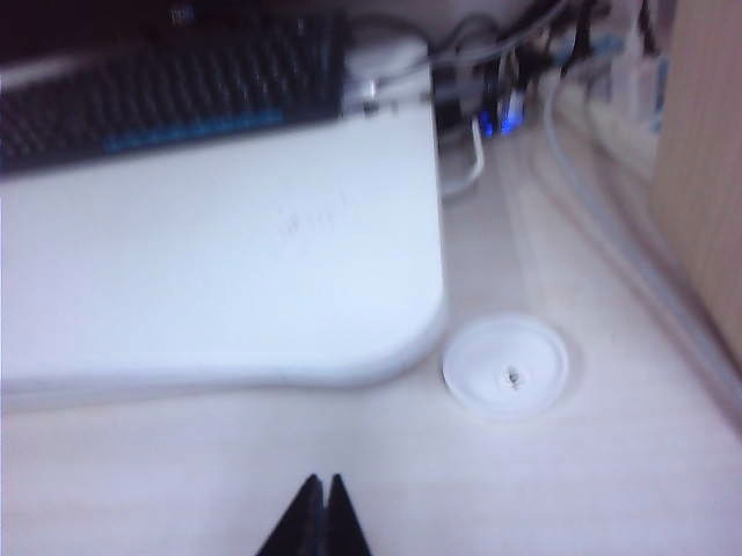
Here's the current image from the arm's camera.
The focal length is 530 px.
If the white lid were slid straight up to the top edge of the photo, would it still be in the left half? no
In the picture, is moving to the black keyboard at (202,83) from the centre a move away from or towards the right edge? away from
